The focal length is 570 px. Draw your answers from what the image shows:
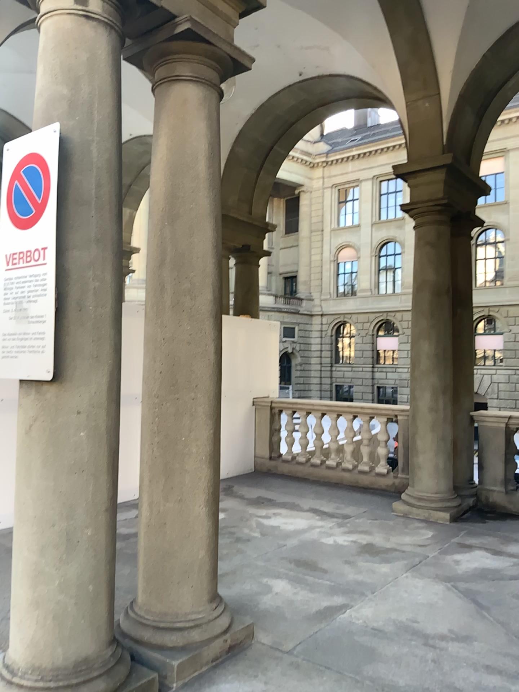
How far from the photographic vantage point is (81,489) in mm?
2324

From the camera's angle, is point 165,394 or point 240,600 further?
point 240,600

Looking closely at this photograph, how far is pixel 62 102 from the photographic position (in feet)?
7.84

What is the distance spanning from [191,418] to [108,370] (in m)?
0.59

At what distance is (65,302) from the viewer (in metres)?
2.33

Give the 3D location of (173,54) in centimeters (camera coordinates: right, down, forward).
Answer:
(-43, -143, 289)

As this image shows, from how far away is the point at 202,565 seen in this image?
2.88 metres

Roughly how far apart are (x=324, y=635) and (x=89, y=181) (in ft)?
8.28

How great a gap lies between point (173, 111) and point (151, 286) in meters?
0.90

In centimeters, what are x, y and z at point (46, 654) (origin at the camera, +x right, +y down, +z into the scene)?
(-84, 125, 227)

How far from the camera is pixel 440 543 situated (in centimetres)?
459

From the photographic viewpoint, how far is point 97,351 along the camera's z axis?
2373 mm

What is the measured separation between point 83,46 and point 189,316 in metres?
1.26

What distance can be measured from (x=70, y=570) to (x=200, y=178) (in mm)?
1884

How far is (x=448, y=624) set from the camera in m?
3.19

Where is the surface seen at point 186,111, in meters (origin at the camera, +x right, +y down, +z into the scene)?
(-0.37, -1.16, 2.92)

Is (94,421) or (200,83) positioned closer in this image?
(94,421)

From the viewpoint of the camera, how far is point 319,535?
4.72m

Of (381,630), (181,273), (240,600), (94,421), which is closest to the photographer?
(94,421)

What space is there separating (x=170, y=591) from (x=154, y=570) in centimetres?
13

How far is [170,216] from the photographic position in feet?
9.57

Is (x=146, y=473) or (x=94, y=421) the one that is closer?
(x=94, y=421)

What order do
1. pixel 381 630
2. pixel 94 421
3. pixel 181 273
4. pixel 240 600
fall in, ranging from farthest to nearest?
pixel 240 600 → pixel 381 630 → pixel 181 273 → pixel 94 421
